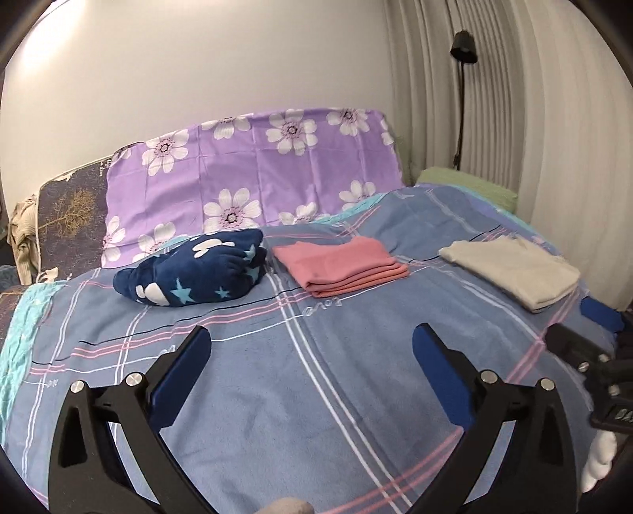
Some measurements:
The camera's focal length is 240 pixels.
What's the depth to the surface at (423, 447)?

17 cm

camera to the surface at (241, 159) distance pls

95 cm

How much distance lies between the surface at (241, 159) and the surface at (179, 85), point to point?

56 cm

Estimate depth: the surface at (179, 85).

82 cm

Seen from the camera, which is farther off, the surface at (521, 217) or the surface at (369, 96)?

the surface at (369, 96)

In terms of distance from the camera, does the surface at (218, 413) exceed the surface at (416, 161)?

no

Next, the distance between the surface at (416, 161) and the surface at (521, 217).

78 cm

